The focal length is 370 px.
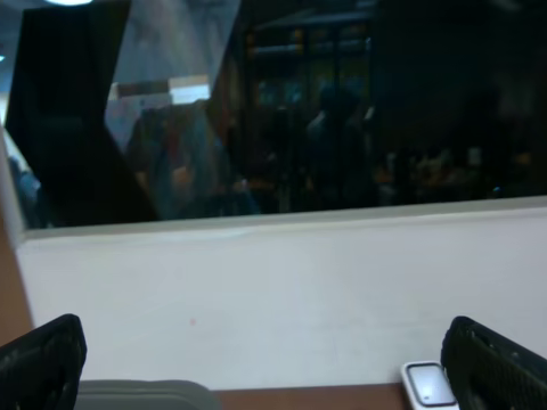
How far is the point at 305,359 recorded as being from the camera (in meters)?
0.790

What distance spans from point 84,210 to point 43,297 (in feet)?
0.691

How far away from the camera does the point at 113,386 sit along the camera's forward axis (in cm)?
44.3

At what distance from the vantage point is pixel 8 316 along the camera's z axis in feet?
2.384

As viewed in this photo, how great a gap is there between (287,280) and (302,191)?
0.595 ft

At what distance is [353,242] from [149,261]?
41.1cm

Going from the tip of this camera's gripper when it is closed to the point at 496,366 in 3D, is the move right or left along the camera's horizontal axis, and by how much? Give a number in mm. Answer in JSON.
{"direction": "right", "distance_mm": 49}

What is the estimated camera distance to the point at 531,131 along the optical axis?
0.710 metres

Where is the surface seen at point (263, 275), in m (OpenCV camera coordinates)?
(-0.020, 0.141, 0.747)

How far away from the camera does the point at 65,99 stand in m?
0.717

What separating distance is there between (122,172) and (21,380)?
2.401 feet

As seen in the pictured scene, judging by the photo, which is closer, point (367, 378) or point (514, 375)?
point (514, 375)

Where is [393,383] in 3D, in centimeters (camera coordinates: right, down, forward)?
(25.7, 38.2, 79.6)

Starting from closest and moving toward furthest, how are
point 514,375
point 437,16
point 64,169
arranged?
point 514,375, point 437,16, point 64,169

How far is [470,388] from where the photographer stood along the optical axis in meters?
0.086

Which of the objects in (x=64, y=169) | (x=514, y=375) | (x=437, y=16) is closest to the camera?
(x=514, y=375)

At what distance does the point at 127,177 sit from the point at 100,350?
0.390 meters

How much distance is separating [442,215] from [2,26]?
918 millimetres

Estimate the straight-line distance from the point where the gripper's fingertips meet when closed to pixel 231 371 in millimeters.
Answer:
785

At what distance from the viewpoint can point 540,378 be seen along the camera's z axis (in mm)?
65

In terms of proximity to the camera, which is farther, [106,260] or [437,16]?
[106,260]

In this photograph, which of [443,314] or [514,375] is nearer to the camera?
[514,375]

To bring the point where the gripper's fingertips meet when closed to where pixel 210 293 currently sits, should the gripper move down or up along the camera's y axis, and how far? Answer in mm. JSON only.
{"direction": "down", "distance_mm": 148}

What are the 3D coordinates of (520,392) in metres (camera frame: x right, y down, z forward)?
(0.046, 0.035, 0.070)

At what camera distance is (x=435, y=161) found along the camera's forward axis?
0.726 meters

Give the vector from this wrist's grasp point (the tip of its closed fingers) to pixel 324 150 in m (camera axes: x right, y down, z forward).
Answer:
(0.102, -0.139, 0.632)

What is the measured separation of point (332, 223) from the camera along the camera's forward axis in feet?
2.368
